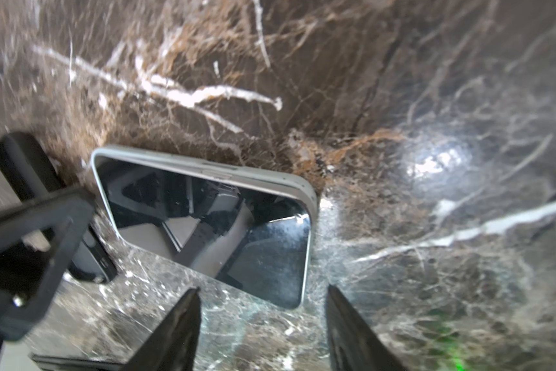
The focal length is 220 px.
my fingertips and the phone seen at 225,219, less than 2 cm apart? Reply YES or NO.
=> NO.
